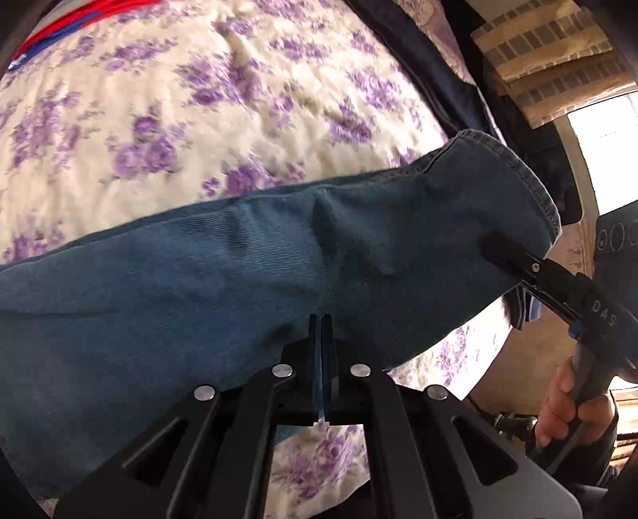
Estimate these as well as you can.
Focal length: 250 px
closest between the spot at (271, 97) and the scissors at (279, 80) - not in this picture
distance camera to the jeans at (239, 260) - 0.12 m
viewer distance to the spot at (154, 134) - 0.11 m
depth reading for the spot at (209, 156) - 0.12 m
